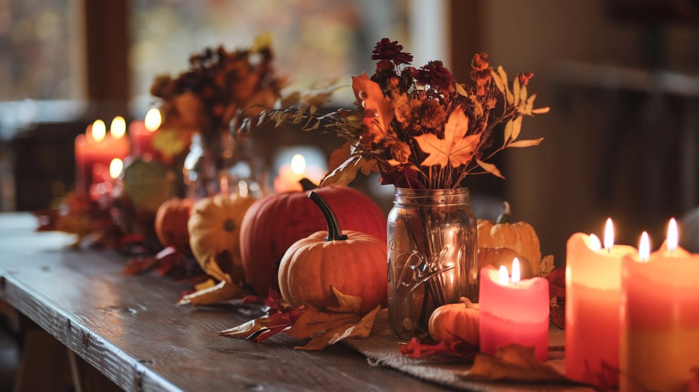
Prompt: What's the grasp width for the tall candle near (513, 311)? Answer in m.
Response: 0.077 m.

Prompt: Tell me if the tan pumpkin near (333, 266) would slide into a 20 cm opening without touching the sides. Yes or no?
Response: Yes.

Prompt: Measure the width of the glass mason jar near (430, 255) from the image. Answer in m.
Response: 0.102 m.

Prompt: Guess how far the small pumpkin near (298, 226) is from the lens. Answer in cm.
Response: 166.0 cm.

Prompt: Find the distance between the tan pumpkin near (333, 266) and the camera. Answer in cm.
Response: 143.9 cm.

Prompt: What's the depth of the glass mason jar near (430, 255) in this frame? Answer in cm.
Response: 135.1 cm.

